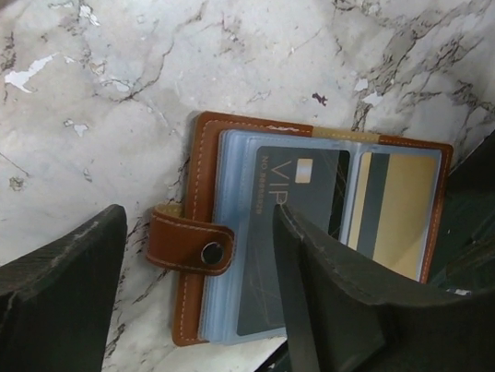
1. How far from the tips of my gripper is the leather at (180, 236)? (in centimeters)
Around 1.8 centimetres
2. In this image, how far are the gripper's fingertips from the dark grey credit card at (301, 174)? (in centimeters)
Around 5.8 centimetres
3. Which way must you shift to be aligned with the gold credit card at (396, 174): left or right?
Right
